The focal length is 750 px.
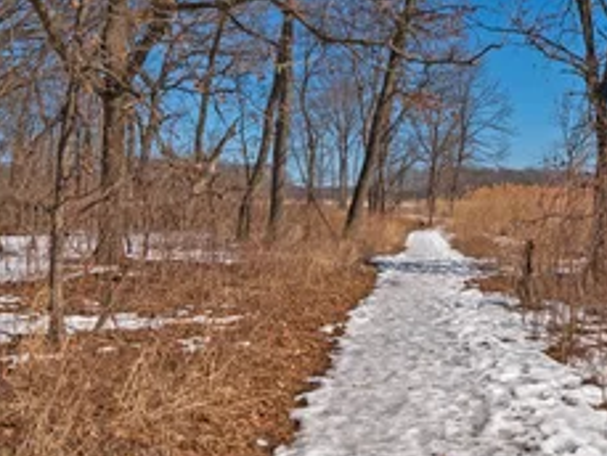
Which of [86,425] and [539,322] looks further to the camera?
[539,322]

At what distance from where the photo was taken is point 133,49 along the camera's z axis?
634 centimetres

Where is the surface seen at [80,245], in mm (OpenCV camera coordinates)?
(-2211, 151, 8199)

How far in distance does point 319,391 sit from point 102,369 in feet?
5.39

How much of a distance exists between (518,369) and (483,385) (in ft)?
2.06

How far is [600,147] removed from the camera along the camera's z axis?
1004cm

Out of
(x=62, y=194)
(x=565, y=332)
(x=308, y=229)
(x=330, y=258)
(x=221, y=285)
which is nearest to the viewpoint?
(x=62, y=194)

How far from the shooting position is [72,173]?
6.11 meters

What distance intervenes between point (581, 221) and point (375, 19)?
4658 millimetres

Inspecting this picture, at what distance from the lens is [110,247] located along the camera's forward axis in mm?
7153

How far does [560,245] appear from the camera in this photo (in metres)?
10.3

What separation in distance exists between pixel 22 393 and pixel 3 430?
0.71 ft

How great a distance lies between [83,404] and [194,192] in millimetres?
2465

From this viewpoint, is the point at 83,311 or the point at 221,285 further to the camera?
the point at 221,285

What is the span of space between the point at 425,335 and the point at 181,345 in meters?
2.78

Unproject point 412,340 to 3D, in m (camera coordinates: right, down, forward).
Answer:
(1.18, 1.19, 7.97)

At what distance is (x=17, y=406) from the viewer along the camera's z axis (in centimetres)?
484

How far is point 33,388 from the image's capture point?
16.3 ft

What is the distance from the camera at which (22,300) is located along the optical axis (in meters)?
9.42

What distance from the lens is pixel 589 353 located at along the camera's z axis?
6.99 meters

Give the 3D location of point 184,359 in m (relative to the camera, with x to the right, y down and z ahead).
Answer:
(-0.89, 1.02, 6.23)

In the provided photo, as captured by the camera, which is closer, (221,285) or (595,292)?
(595,292)

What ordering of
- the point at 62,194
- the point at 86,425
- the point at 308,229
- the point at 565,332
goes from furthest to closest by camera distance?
the point at 308,229, the point at 565,332, the point at 62,194, the point at 86,425
